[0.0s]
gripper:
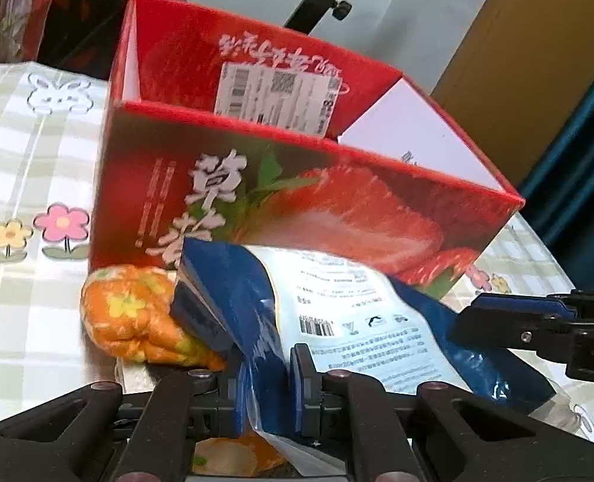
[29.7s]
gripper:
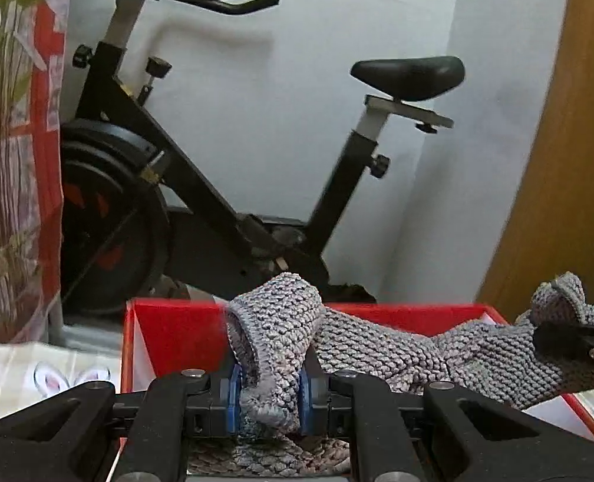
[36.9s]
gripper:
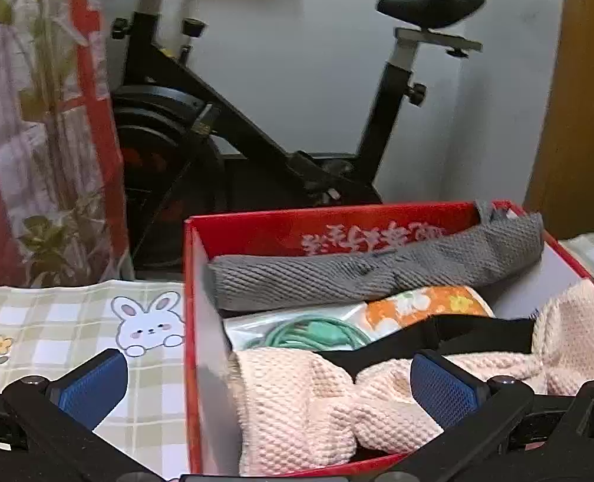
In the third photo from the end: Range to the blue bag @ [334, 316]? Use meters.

0.177

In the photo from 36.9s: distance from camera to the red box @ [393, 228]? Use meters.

0.384

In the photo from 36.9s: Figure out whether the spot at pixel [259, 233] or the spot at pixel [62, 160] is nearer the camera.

spot at pixel [259, 233]

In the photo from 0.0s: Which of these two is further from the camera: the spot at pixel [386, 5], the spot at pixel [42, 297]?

spot at pixel [386, 5]

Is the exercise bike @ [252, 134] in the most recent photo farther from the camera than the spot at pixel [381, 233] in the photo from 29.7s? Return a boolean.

False

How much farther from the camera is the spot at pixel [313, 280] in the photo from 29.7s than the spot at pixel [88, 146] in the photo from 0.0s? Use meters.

0.748

